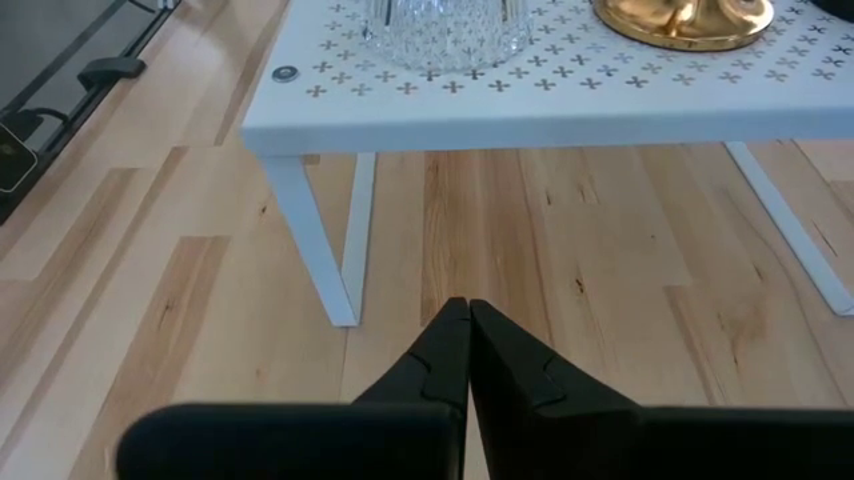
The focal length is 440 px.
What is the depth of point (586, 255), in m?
0.290
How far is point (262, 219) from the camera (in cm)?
31.5
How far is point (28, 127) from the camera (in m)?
0.348
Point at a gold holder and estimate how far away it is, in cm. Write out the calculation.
Location: (695, 26)
Opposite edges: (609, 26), (767, 26)
Span in the image = 767 - 609 = 158 px
True span ~ 5.6 cm
Distance from the camera = focal length * true span / span in the image = 440 * 5.6 / 158 = 15.6 cm
